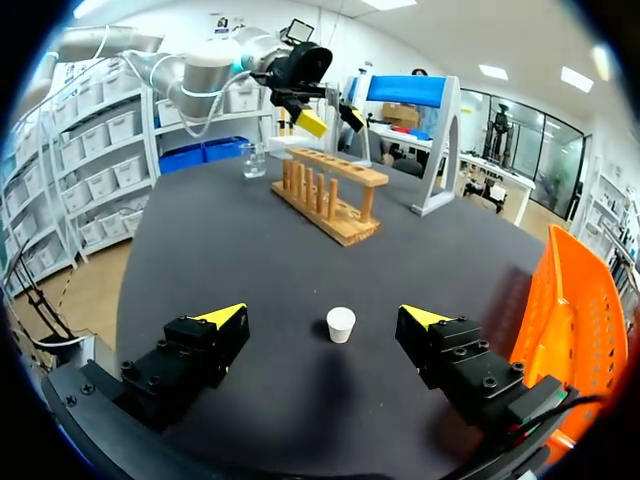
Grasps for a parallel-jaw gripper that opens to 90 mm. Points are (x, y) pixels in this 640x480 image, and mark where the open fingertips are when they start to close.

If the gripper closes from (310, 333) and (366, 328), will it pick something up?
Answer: Yes

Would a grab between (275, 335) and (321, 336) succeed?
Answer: No

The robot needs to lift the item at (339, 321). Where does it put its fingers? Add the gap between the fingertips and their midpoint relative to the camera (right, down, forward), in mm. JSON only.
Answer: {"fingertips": [[313, 327], [364, 334]], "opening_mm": 42, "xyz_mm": [12, 79, 159]}

